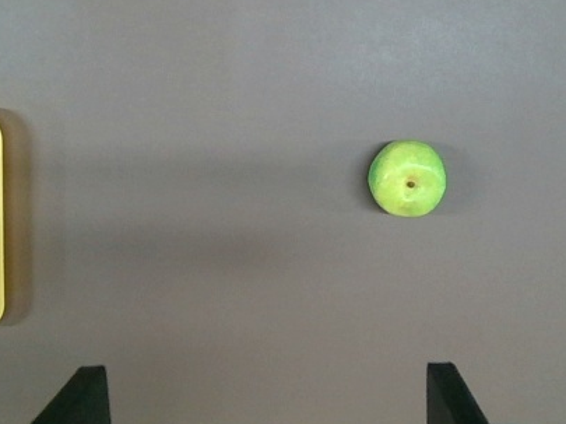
viewer distance to point (35,147): 63.2cm
point (132,3) depth from viewpoint: 58.7cm
point (35,147) ↔ point (331,291) distance: 38.3cm
point (372,265) observed depth: 63.1cm
distance camera to point (298,249): 63.4cm
